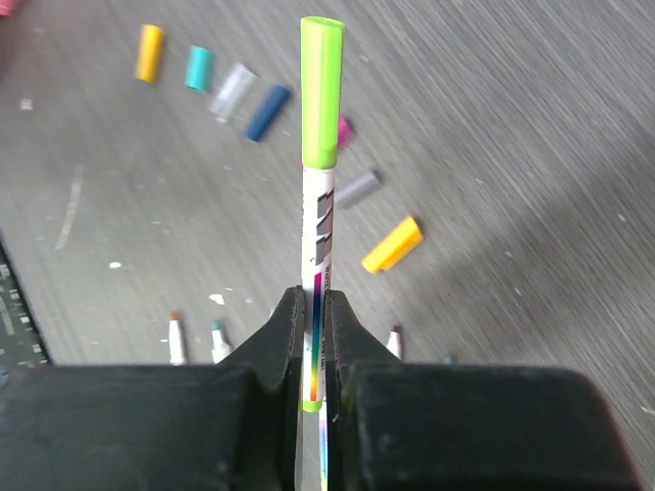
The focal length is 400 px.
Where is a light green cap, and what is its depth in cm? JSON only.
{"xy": [321, 35], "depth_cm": 10.8}
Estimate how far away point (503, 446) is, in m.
0.03
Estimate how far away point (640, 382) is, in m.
0.21
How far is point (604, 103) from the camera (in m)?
0.21
